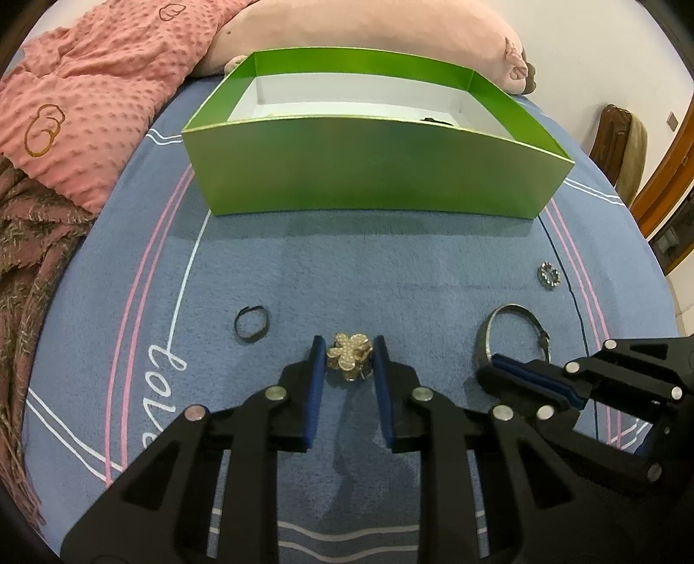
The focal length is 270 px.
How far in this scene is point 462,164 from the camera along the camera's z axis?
14.8 centimetres

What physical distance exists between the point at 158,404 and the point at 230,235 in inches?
4.58

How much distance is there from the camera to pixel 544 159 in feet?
0.455

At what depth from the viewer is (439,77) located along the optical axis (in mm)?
249

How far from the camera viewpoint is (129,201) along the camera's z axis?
0.176 m

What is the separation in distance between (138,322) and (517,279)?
25.7 cm

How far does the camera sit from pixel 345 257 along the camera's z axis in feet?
0.533

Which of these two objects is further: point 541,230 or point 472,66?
point 472,66

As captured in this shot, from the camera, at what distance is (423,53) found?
0.320 metres

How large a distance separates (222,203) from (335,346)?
119 mm

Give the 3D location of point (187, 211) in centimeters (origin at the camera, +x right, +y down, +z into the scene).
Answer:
(-12.2, -5.0, 17.4)

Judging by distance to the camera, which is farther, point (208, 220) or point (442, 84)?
point (442, 84)

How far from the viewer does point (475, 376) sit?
12.9 centimetres

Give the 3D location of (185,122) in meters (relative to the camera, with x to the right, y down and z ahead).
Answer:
(-0.206, -0.197, 0.252)

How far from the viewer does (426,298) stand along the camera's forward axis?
0.152 meters

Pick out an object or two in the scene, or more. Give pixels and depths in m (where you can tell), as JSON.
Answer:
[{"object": "small black ring", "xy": [251, 328]}, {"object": "gold pearl flower brooch", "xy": [349, 355], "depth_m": 0.116}, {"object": "pink plush pillow", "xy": [369, 26]}, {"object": "pink dotted blanket", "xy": [87, 100]}, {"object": "blue mat", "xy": [390, 269], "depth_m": 0.160}, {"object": "wooden chair", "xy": [620, 143]}]

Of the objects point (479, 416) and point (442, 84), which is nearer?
point (479, 416)

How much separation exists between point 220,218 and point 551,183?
0.257 m
